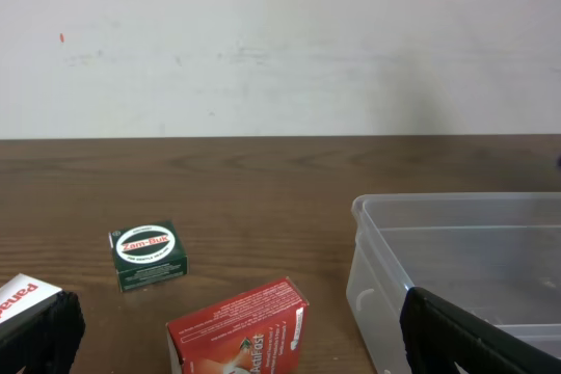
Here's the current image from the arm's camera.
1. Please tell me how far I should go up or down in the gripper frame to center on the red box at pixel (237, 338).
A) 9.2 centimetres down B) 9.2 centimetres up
A
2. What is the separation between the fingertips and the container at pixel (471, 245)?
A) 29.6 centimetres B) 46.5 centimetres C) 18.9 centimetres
A
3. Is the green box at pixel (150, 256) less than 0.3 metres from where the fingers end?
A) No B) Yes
B
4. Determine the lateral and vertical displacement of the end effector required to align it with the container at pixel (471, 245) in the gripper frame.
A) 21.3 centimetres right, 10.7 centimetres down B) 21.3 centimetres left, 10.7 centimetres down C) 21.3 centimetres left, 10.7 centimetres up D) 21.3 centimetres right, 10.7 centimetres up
A
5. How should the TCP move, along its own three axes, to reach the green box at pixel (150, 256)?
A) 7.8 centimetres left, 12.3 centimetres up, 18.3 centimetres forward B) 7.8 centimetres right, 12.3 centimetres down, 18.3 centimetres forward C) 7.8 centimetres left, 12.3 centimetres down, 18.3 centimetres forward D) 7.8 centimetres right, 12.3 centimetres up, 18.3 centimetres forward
C
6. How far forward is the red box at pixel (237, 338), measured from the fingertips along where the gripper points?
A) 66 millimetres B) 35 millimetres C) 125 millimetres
A
